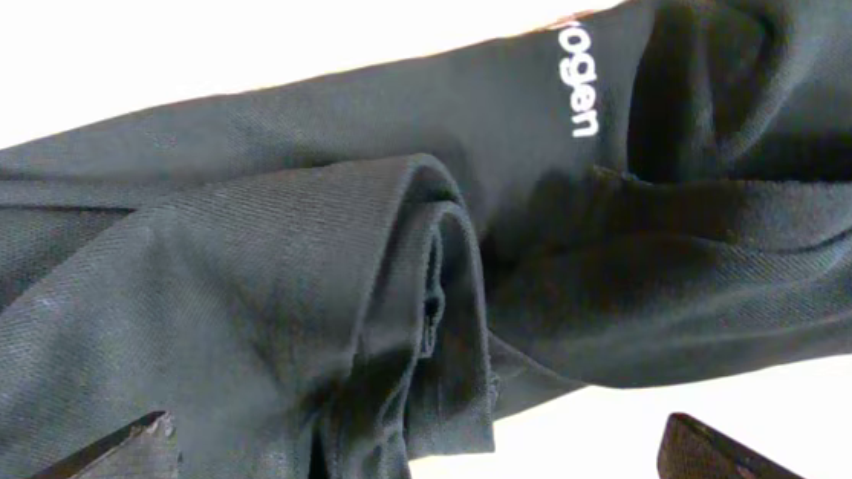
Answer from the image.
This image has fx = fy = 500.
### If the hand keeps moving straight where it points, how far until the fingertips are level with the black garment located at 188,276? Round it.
5 cm

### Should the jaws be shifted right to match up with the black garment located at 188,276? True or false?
false

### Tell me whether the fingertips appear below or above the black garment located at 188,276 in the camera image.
below

